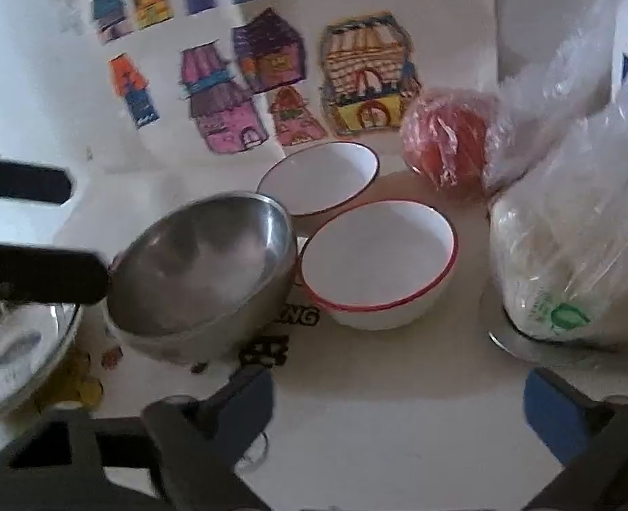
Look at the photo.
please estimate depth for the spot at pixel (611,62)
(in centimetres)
24.3

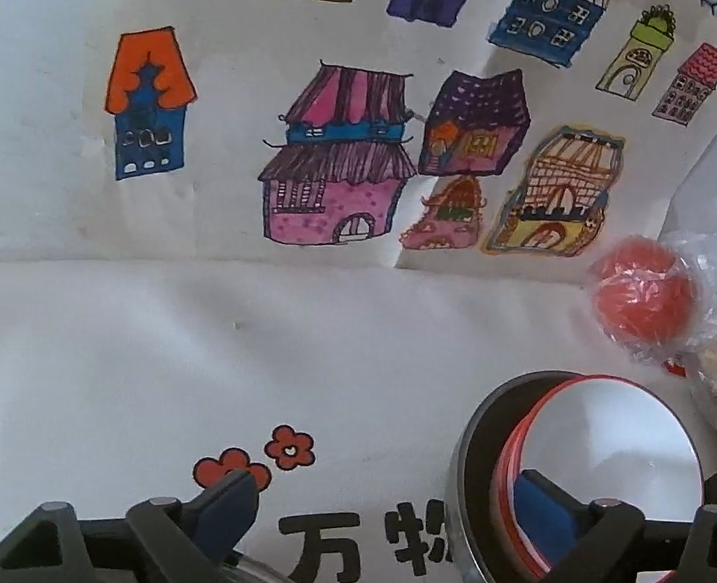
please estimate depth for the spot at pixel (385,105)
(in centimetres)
22.8

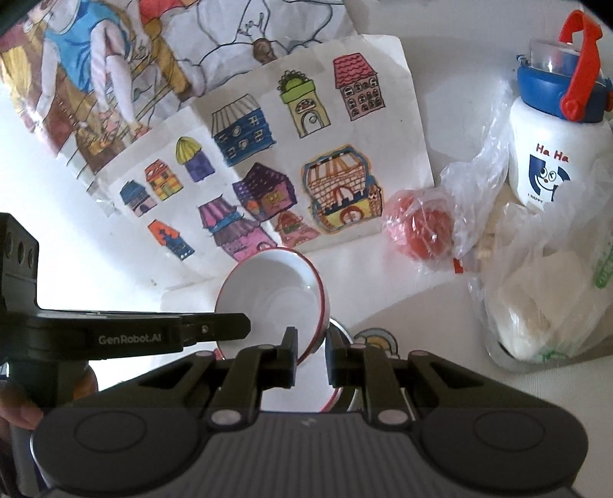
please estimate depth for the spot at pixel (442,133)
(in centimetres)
23.4

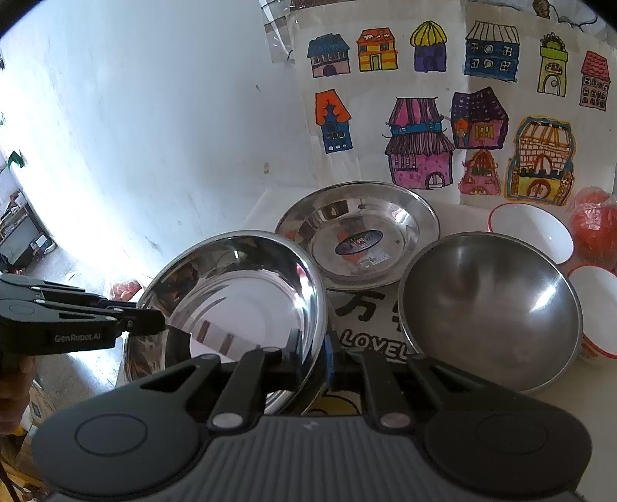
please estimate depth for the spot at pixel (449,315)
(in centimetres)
16.4

